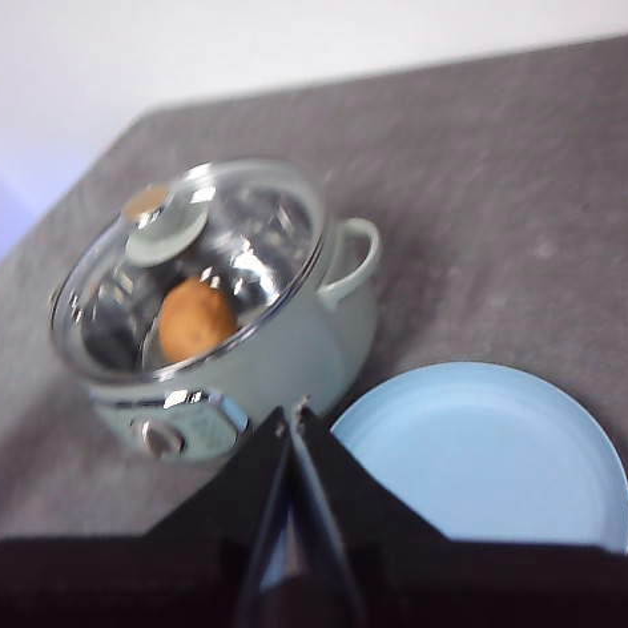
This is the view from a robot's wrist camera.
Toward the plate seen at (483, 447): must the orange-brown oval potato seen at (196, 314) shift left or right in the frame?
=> Right
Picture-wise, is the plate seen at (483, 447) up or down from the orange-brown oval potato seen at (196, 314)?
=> Down
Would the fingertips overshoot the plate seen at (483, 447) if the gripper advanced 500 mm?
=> Yes
